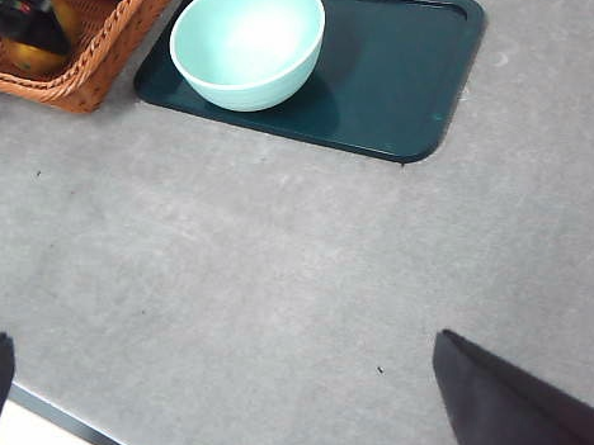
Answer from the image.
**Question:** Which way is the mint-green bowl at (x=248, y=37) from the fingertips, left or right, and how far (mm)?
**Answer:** right: 21

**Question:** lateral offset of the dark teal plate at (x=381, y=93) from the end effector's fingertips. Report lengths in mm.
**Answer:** right: 122

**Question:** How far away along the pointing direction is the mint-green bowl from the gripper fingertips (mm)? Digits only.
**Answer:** 409

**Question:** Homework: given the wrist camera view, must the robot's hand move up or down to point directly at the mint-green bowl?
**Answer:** up

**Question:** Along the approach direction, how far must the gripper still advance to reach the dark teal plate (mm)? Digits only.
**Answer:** 344

